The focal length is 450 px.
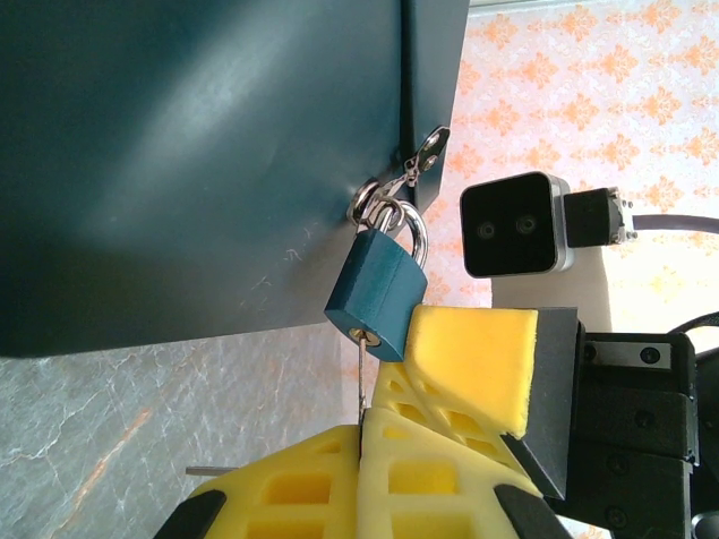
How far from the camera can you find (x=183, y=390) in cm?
25.1

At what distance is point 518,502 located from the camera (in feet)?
0.20

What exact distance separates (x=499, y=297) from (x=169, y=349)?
0.17 metres

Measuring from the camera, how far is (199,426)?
26.8 cm

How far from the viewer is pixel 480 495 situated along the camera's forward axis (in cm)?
6.2

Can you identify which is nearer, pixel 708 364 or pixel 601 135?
pixel 708 364

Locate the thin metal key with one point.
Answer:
[361,377]

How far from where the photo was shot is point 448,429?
0.12 meters

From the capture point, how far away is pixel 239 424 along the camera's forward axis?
32.6 centimetres

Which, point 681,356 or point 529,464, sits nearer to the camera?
point 529,464

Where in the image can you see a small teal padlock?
(378, 294)

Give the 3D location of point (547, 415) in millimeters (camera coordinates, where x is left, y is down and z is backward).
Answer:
(-52, 40, -122)

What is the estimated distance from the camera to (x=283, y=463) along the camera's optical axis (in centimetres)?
7.2

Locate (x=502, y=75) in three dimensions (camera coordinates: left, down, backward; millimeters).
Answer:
(-237, -323, -739)

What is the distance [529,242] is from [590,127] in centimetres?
65.0

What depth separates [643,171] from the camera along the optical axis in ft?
2.31

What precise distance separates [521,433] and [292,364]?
378 mm

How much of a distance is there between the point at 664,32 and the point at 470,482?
34.38 inches
